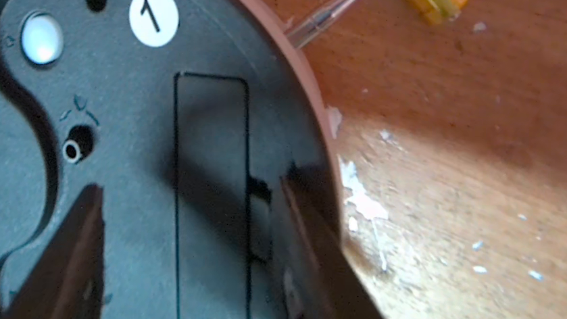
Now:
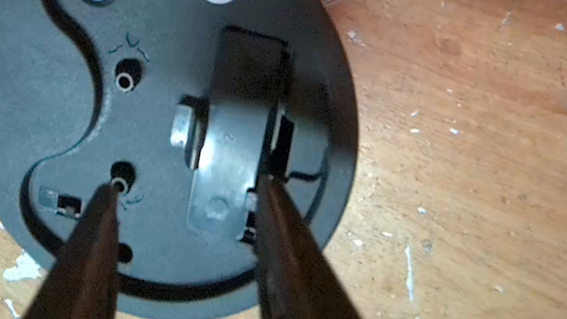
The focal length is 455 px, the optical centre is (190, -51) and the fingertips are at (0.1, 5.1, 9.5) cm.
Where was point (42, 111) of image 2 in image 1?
out of view
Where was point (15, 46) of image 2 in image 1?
out of view
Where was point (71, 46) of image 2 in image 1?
[19, 117]
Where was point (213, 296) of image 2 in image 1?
out of view
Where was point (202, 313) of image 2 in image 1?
out of view
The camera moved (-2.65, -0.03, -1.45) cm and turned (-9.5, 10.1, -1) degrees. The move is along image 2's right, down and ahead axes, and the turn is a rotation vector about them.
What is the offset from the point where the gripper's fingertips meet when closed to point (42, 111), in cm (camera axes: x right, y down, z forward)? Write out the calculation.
Same point in image 1: out of view, so can't triangulate
Depth ≈ 12.9 cm
Right of the camera ≈ -4.2 cm
Down from the camera ≈ 4.3 cm
From the fingertips = (right, down, depth) - fingertips = (-4.2, 4.3, 12.9) - (0.1, 5.1, 9.5) = (-4.3, -0.8, 3.4) cm
If I closed now, would that point be between the fingertips? no
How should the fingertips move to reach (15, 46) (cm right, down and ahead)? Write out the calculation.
Same point in image 1: out of view, so can't triangulate
Depth ≈ 12.8 cm
Right of the camera = (x - centre x) · depth / focal length = (15 - 190) · 12.8 / 455 = -4.9 cm
Down from the camera = (y - centre y) · depth / focal length = (46 - (-51)) · 12.8 / 455 = 2.7 cm
From the fingertips = (right, down, depth) - fingertips = (-4.9, 2.7, 12.8) - (0.1, 5.1, 9.5) = (-5.0, -2.4, 3.3) cm
If I closed now, would that point be between the fingertips? no
